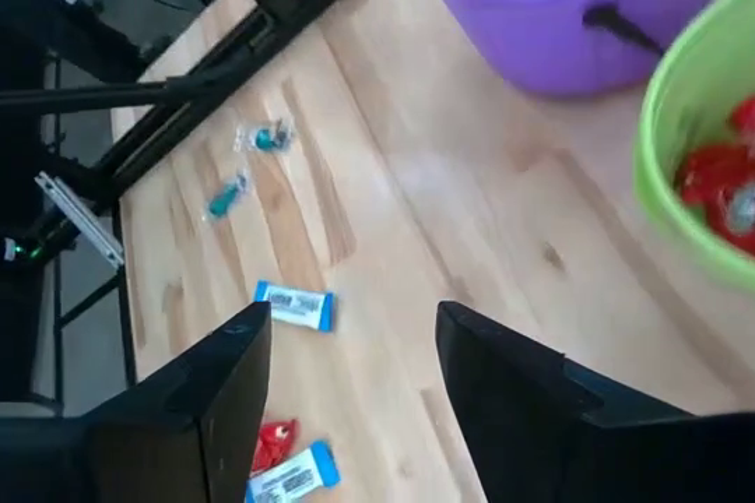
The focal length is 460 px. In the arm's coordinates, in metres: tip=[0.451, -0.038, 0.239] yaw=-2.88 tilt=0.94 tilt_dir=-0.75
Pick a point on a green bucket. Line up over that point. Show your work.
Green bucket: at (713, 70)
Where the gripper would land: (560, 397)
Error right in the image: about 0.107 m
Error up in the image: about 0.137 m
Image right, in the arm's axes = (cos(yaw), sin(yaw)) = (cos(-2.88), sin(-2.88)) = (-0.966, -0.259)
Image up, in the arm's axes = (-sin(yaw), cos(yaw)) = (0.259, -0.966)
Move = error right * image right + error up * image up = 0.107 * (-0.966, -0.259) + 0.137 * (0.259, -0.966) = (-0.068, -0.160) m
Target = tip + move = (0.451, -0.038) + (-0.068, -0.160) = (0.383, -0.198) m
Distance to move = sqrt((-0.068)^2 + (-0.160)^2) = 0.174 m
Lined up to begin with (within 0.02 m)? 0.174 >= 0.02, so no
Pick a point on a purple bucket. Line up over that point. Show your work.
Purple bucket: at (558, 56)
Where the gripper would land: (560, 397)
Error right in the image: about 0.047 m
Error up in the image: about 0.184 m
Image right, in the arm's axes = (cos(yaw), sin(yaw)) = (cos(-2.88), sin(-2.88)) = (-0.966, -0.259)
Image up, in the arm's axes = (-sin(yaw), cos(yaw)) = (0.259, -0.966)
Move = error right * image right + error up * image up = 0.047 * (-0.966, -0.259) + 0.184 * (0.259, -0.966) = (0.002, -0.190) m
Target = tip + move = (0.451, -0.038) + (0.002, -0.190) = (0.453, -0.228) m
Distance to move = sqrt(0.002^2 + (-0.190)^2) = 0.190 m
Lined up to begin with (within 0.02 m)? 0.190 >= 0.02, so no
